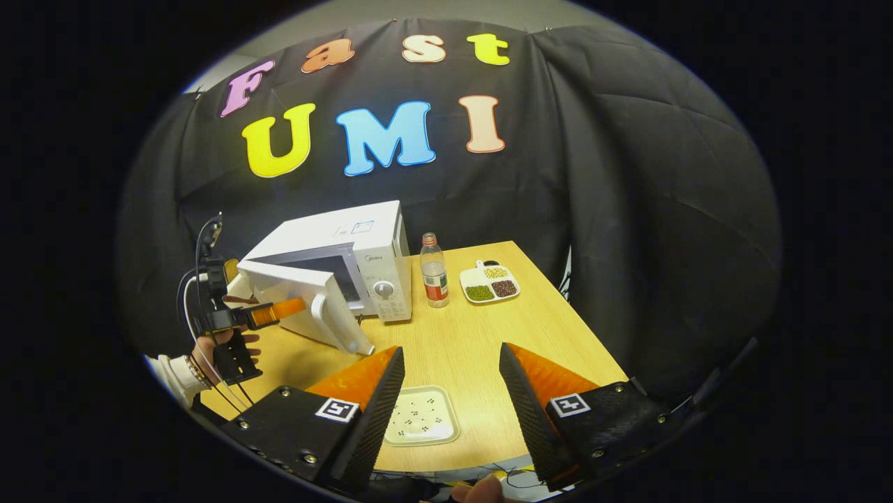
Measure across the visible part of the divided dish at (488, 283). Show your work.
True size ≈ 15.2 cm
Edges: (462, 287), (513, 275)
Size in pixels = √((513 - 462)² + (287 - 275)²) = 52 px
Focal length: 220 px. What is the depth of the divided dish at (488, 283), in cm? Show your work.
Depth = focal length · true size / size in pixels = 220 · 15.2 / 52 = 64.3 cm
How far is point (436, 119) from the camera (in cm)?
64.5
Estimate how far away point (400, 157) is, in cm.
68.2
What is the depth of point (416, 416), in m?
0.30
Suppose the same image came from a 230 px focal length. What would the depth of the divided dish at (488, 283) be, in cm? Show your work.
Depth = focal length · true size / size in pixels = 230 · 15.2 / 52 = 67.2 cm
